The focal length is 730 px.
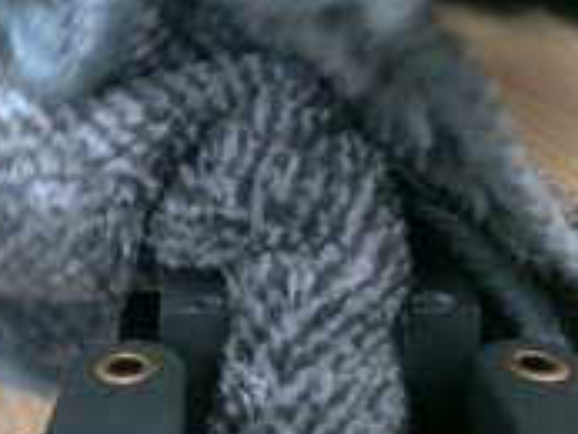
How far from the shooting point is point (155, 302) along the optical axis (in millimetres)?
87

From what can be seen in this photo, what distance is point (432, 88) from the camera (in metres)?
0.09

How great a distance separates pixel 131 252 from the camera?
85 millimetres

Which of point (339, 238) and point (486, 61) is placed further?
point (486, 61)

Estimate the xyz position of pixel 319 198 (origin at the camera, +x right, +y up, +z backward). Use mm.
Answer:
(3, 2, -79)

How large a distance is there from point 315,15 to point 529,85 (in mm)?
151

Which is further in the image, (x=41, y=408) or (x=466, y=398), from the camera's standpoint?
(x=41, y=408)

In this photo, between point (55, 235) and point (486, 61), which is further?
point (486, 61)

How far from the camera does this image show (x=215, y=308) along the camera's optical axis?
77mm

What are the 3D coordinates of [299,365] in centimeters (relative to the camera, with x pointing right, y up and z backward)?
(0.1, -1.5, -7.3)

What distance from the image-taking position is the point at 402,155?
3.48 inches

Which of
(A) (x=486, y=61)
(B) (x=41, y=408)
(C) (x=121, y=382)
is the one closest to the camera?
(C) (x=121, y=382)

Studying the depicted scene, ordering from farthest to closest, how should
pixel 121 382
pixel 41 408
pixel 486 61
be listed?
pixel 486 61
pixel 41 408
pixel 121 382

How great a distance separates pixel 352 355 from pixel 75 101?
1.65 inches

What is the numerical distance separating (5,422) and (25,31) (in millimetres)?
106

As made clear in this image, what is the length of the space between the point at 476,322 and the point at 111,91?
0.05m

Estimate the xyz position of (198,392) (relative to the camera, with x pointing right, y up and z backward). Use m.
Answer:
(-0.010, -0.018, -0.076)

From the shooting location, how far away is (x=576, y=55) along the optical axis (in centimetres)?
22.3

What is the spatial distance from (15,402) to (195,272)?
0.10m

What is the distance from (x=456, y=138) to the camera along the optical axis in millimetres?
88

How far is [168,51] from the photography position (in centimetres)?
8.3

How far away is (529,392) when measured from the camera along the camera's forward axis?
0.07m
